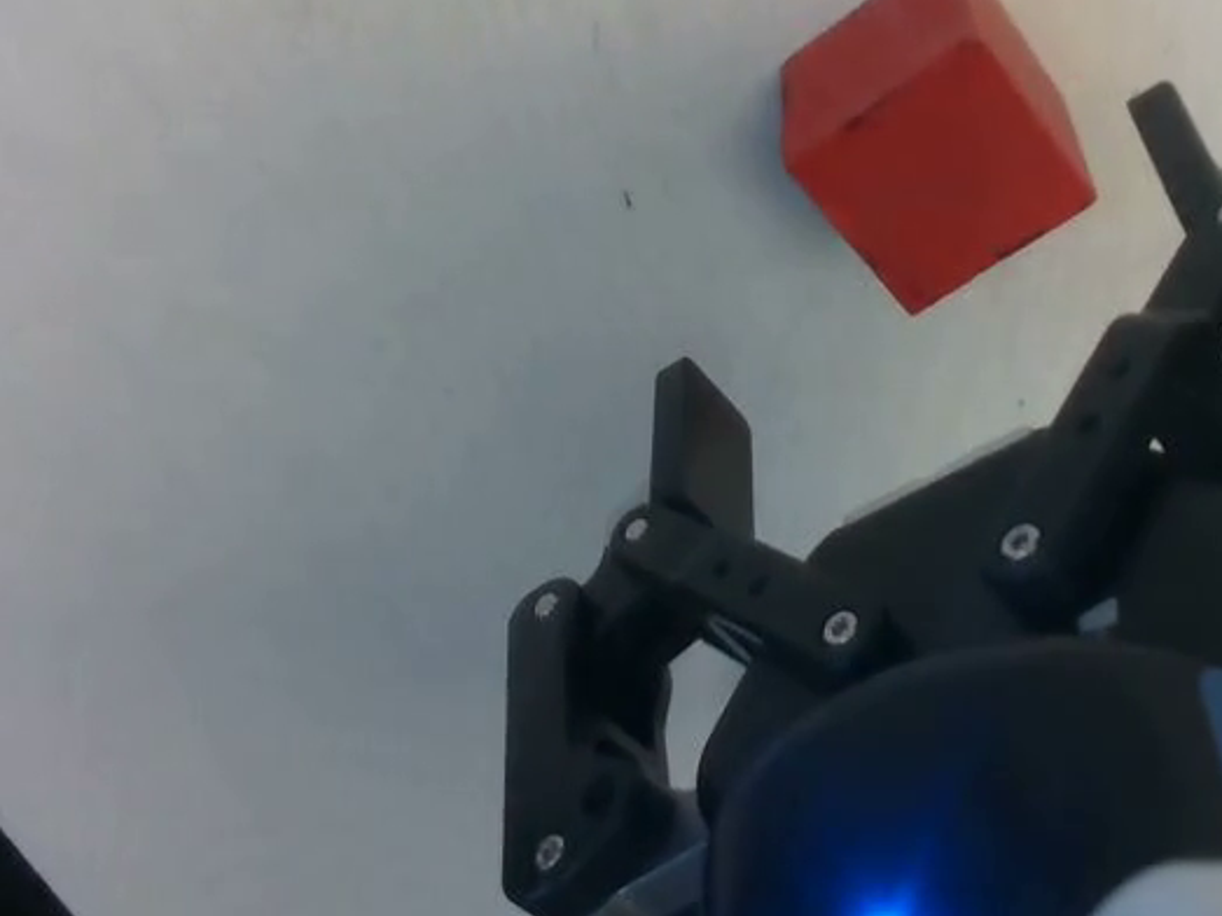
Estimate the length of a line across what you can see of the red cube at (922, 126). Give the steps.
Real span ~ 6.7 cm
Opposite edges: (845, 18), (1013, 253)
Apparent span = sqrt((1013 - 845)**2 + (253 - 18)**2) = 289 px
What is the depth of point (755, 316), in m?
0.385
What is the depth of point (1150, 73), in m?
0.340
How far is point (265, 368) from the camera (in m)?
0.399
